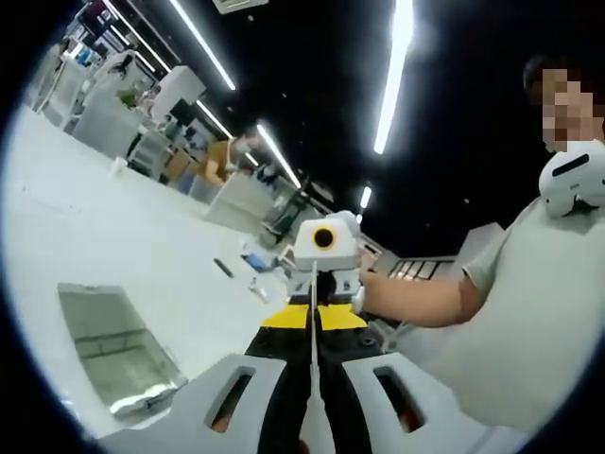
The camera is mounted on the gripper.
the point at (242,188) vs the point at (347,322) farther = The point at (242,188).
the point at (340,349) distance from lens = 0.07 m.
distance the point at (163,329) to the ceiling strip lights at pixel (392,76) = 2.34 m.
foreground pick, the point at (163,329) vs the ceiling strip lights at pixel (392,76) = The point at (163,329).
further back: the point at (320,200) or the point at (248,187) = The point at (320,200).
